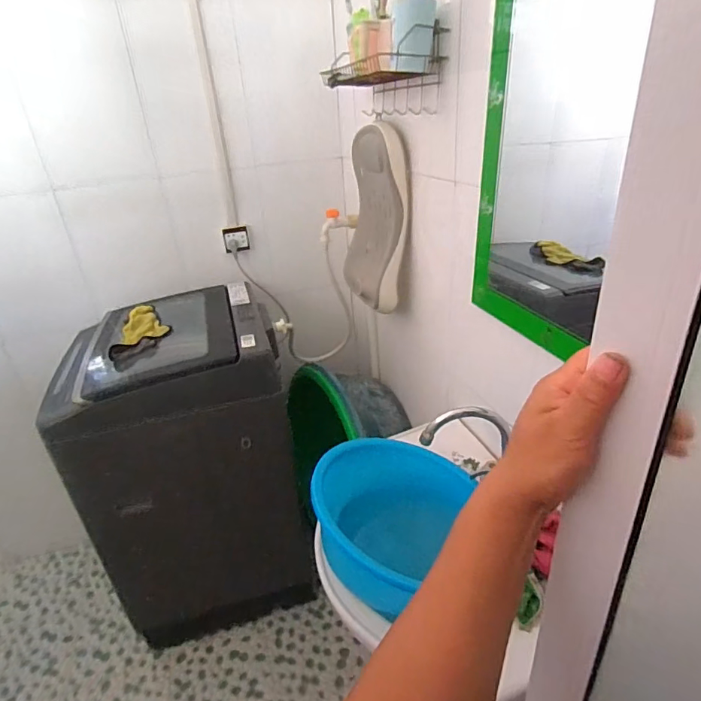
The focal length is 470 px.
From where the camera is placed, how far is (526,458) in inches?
11.73

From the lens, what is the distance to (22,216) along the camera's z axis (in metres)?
1.319

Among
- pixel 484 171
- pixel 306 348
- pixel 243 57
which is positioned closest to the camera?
pixel 484 171

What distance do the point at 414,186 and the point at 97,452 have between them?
38.24 inches

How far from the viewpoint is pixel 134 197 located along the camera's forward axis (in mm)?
1444

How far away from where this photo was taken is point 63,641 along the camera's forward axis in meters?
1.464

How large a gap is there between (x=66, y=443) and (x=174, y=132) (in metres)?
0.959

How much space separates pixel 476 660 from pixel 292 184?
1479 mm

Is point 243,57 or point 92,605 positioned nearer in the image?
point 243,57

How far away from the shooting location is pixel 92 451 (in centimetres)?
108.2

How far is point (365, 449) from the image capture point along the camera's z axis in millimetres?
965

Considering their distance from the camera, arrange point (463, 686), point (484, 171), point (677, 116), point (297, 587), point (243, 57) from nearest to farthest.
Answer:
point (677, 116) < point (463, 686) < point (484, 171) < point (243, 57) < point (297, 587)

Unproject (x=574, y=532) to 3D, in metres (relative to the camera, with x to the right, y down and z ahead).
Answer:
(0.159, 0.129, 0.335)

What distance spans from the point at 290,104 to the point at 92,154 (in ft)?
1.952

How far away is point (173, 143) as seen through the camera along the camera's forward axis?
1442 millimetres

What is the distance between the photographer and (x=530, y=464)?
0.974 feet

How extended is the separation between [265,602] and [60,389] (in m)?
0.885

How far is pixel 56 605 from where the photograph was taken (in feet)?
5.115

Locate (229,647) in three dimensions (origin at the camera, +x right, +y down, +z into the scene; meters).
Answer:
(-0.366, 0.895, 1.419)

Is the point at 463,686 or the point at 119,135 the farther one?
the point at 119,135

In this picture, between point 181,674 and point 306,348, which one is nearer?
point 181,674

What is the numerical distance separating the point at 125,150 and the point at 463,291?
1079 mm

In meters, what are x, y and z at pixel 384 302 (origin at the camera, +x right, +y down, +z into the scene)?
(0.089, -0.124, 1.227)
